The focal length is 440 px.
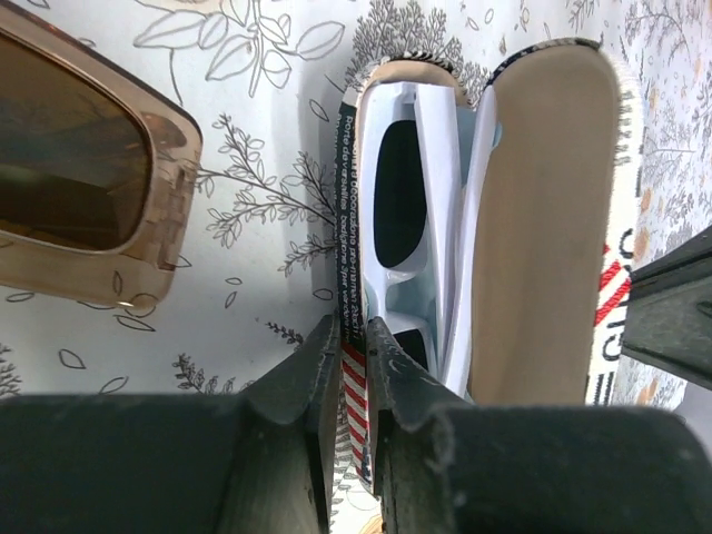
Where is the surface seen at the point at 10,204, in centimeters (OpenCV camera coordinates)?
(-5.6, -1.1, 6.9)

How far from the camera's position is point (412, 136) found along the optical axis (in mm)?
136

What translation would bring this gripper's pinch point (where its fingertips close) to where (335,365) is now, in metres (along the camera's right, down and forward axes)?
(-0.004, 0.005, -0.036)

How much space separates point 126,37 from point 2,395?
8.4 cm

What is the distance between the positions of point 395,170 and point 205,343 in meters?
0.077

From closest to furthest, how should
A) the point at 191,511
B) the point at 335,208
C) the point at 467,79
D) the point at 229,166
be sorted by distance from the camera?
the point at 191,511, the point at 229,166, the point at 335,208, the point at 467,79

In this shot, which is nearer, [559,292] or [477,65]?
[559,292]

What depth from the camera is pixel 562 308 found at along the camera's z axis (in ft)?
0.402

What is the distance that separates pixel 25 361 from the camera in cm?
9.5

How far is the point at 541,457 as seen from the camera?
31 millimetres

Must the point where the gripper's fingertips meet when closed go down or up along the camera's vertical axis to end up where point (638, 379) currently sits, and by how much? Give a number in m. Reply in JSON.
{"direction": "down", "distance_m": 0.094}

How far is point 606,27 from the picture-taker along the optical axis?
25.6cm

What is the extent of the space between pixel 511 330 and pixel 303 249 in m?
0.072

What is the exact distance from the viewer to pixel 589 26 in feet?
0.791

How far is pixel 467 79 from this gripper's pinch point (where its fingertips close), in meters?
0.114

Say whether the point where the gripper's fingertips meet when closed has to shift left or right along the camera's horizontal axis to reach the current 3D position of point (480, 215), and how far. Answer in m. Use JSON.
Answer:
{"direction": "right", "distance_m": 0.042}

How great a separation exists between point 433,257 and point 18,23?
112mm

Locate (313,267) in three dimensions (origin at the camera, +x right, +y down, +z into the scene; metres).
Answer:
(-0.015, -0.001, 0.143)

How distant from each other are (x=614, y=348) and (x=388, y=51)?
0.118 meters

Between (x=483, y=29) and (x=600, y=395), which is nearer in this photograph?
(x=600, y=395)

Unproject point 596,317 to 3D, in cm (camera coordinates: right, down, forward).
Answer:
(6.4, 1.2, 11.5)

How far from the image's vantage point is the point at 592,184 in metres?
0.110

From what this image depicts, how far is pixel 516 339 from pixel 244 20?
122 millimetres

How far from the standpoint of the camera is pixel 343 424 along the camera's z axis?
164mm

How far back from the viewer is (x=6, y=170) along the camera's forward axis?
2.72 inches

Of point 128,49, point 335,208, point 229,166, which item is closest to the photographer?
point 128,49

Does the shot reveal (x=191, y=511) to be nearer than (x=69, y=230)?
Yes
